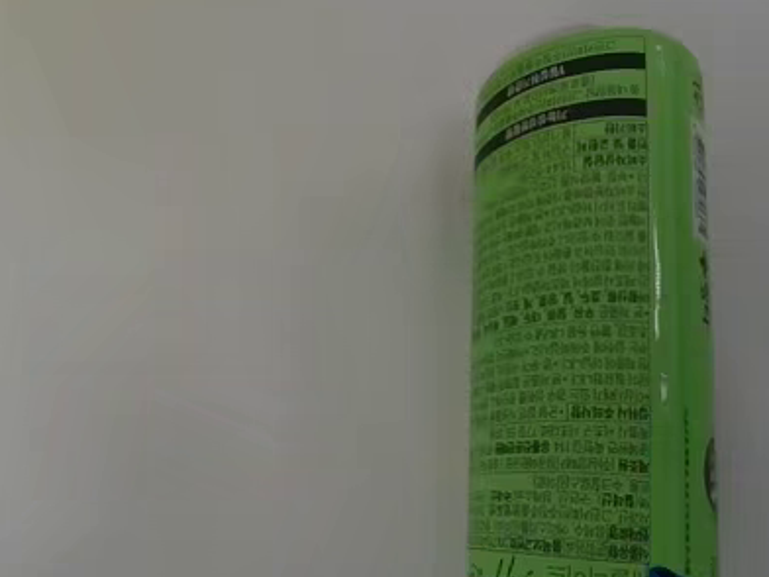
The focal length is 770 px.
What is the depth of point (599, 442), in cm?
17.9
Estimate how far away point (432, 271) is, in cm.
25.0
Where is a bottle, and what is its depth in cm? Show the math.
Pixel: (593, 356)
Edges: (471, 442), (713, 442)
Size in the image = 713 - 471 = 242 px
Actual size ≈ 5.9 cm
Distance from the camera = focal length × actual size / size in the image = 770 × 5.9 / 242 = 18.8 cm
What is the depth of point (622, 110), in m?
0.19
